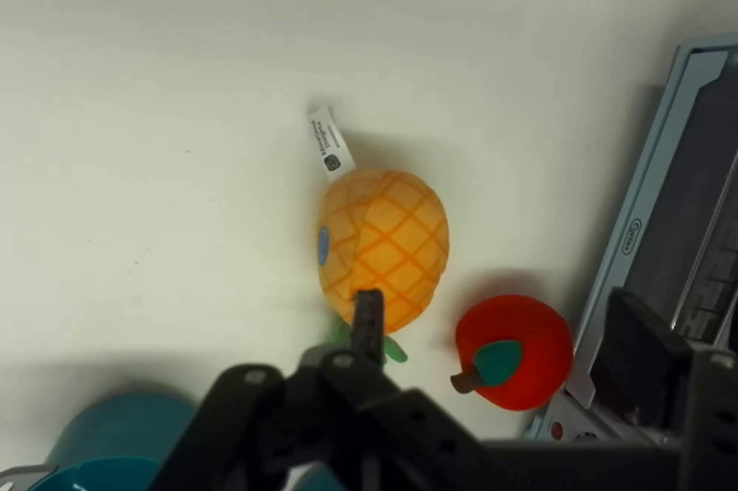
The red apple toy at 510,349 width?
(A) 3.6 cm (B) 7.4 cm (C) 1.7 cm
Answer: B
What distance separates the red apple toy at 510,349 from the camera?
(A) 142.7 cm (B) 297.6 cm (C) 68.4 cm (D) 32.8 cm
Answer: D
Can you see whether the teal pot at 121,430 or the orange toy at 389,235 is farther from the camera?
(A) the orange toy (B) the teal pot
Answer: B
